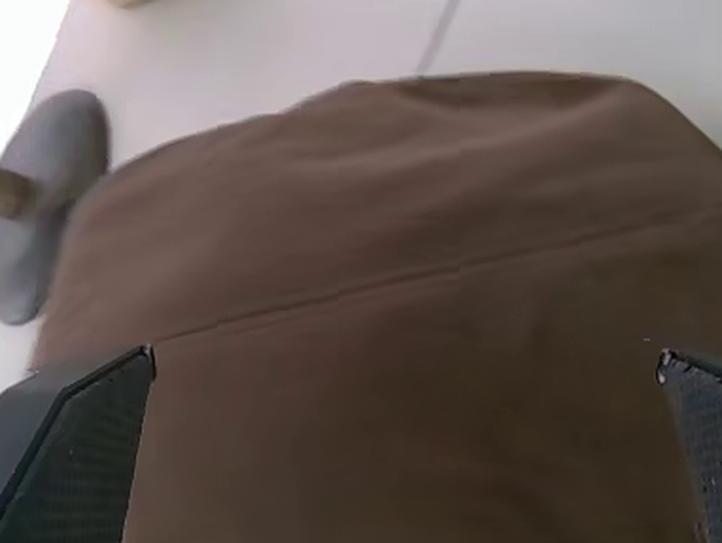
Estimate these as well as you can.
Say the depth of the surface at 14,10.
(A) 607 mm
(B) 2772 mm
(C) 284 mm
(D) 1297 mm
A
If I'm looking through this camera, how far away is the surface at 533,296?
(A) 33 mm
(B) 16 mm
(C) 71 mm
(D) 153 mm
D
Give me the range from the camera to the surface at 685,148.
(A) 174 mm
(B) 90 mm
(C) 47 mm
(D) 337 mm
A
